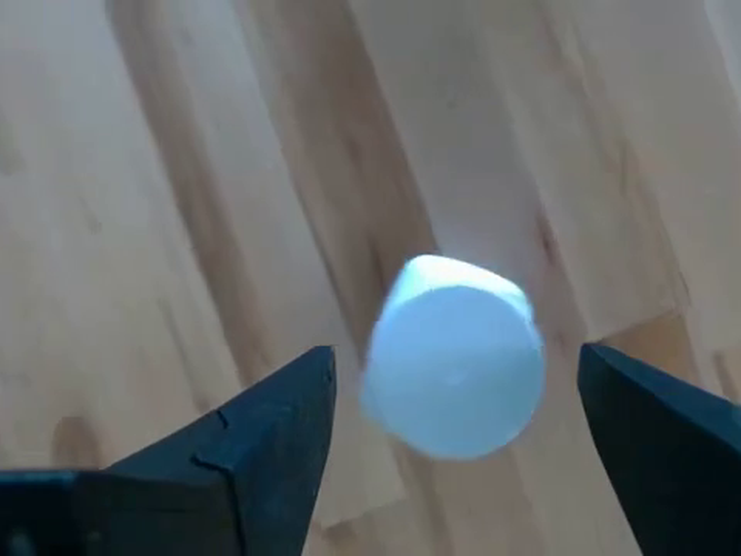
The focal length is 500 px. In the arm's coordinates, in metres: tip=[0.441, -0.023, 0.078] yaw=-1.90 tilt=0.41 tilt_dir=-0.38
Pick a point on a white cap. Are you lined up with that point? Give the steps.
White cap: pixel (454, 380)
Going straight down, the gripper lands at: (464, 364)
Gap right in the picture ≈ -0.003 m
Gap up in the picture ≈ -0.004 m
Picture right, in the arm's axes = (cos(yaw), sin(yaw)) = (cos(-1.90), sin(-1.90)) = (-0.323, -0.946)
Picture up, in the arm's axes = (-sin(yaw), cos(yaw)) = (0.946, -0.323)
Move = gap right × picture right + gap up × picture up = -0.003 × (-0.323, -0.946) + (-0.004) × (0.946, -0.323) = (-0.003, 0.004) m
Target = tip + move = (0.441, -0.023) + (-0.003, 0.004) = (0.438, -0.019) m
Length of the move = √((-0.003)² + 0.004²) = 0.005 m
Lined up (within 0.02 m)? 0.005 < 0.02, so yes
